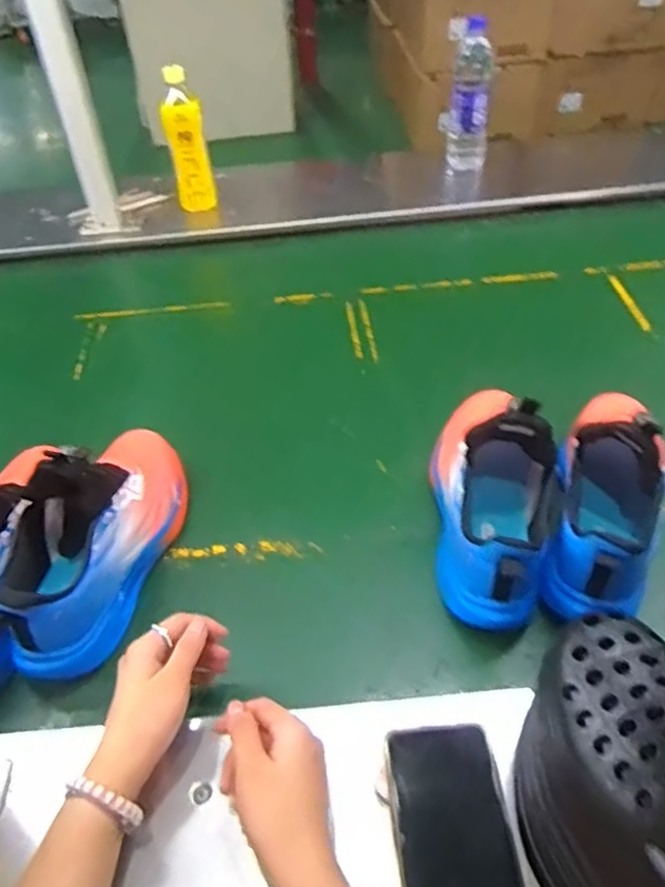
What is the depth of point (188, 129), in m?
1.067
